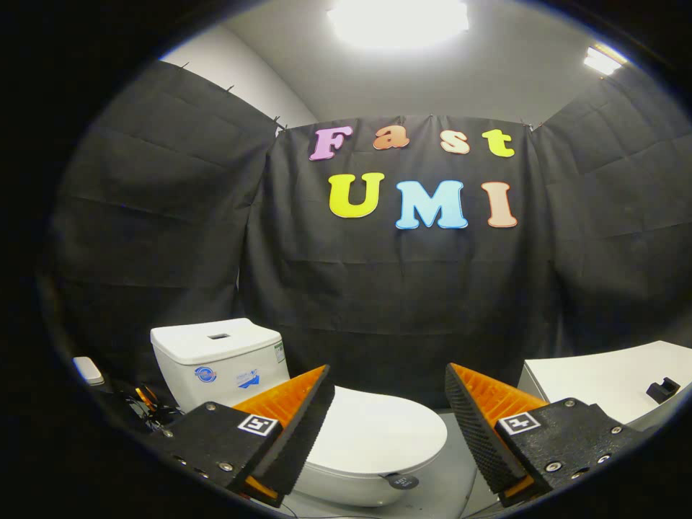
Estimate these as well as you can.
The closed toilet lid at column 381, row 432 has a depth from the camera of 36 cm.
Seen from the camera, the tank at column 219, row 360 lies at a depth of 43 cm.
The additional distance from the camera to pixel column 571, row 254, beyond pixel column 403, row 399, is 24 cm.
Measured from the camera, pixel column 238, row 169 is 137 cm away.
